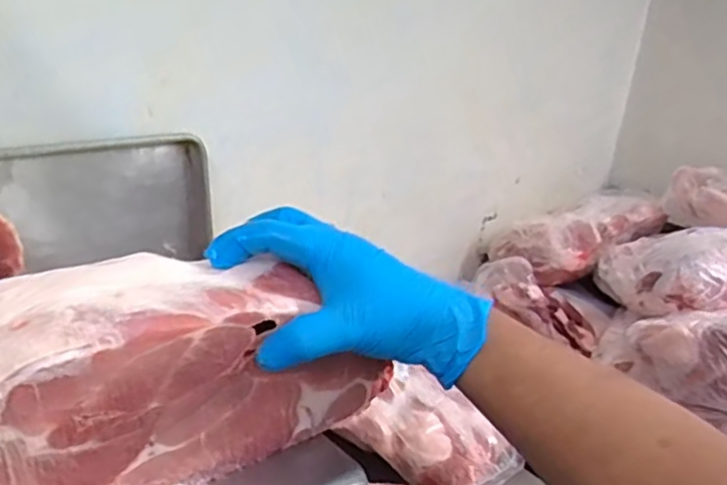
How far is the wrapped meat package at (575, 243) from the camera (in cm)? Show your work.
Edges: (487, 260), (657, 199)
Actual span ~ 34.9 cm
Span in pixels = sqrt((657 - 487)**2 + (260 - 199)**2) = 181 px
Focal length ~ 670 px
Distance from the camera = focal length * actual span / span in pixels = 670 * 34.9 / 181 = 129.2 cm
